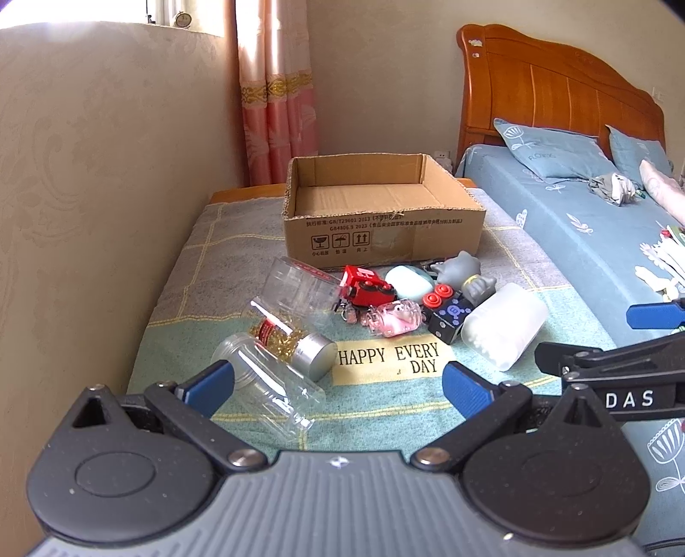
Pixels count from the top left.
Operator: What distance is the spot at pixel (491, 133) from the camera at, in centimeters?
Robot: ~121.9 cm
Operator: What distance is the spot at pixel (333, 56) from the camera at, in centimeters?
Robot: ~116.0 cm
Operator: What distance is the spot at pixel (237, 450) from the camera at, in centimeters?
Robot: ~6.2 cm
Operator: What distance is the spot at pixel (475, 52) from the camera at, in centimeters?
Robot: ~103.7 cm
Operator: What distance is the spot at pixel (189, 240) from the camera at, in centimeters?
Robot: ~46.0 cm
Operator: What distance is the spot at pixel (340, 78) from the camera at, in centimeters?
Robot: ~123.1 cm
